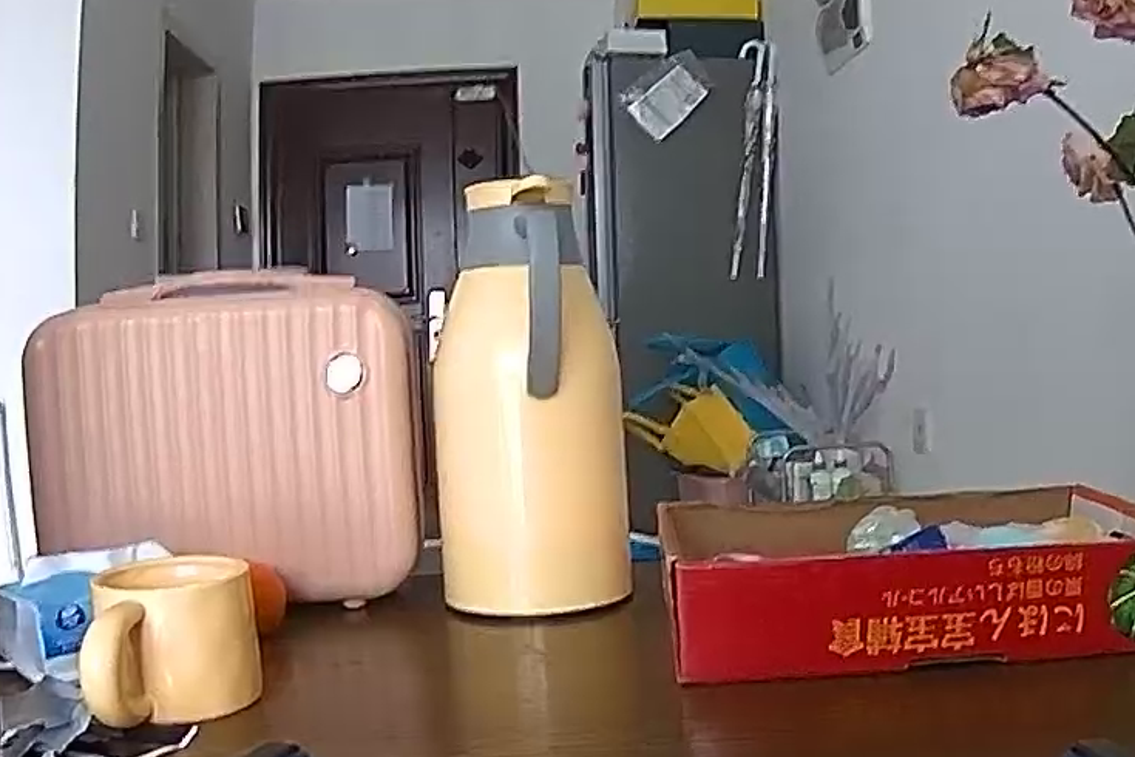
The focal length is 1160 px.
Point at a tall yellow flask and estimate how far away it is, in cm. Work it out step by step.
Location: (528, 447)
Edges: (433, 402), (620, 391)
Apparent size = √((620 − 433)² + (402 − 391)²) = 187 px
Real size ≈ 13.4 cm
Distance = focal length × real size ÷ apparent size = 1160 × 13.4 ÷ 187 = 83.1 cm
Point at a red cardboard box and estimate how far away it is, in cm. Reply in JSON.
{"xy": [769, 594], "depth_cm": 64.0}
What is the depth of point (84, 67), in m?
2.696
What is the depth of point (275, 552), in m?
0.815
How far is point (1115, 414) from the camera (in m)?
1.550
